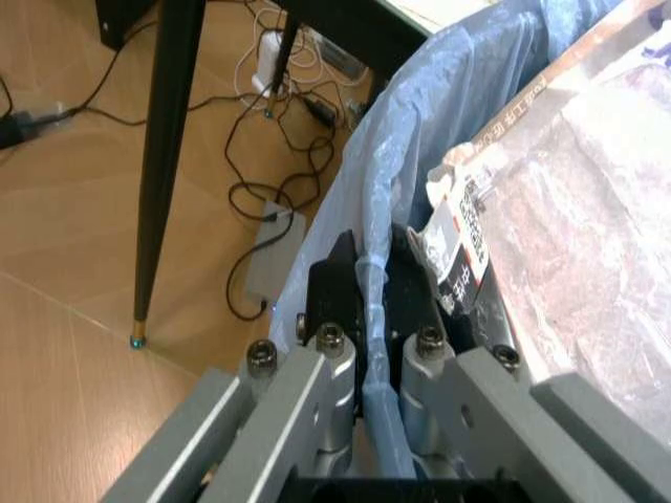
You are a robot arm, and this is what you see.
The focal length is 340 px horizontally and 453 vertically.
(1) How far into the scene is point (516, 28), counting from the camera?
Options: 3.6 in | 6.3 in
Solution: 6.3 in
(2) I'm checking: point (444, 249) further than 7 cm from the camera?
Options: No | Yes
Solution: Yes
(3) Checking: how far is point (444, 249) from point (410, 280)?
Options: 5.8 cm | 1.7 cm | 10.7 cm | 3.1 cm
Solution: 1.7 cm
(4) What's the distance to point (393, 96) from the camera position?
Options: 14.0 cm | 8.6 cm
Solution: 14.0 cm
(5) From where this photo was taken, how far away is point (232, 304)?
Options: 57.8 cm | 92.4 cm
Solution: 92.4 cm
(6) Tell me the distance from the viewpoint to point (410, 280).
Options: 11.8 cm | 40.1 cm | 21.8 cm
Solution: 11.8 cm
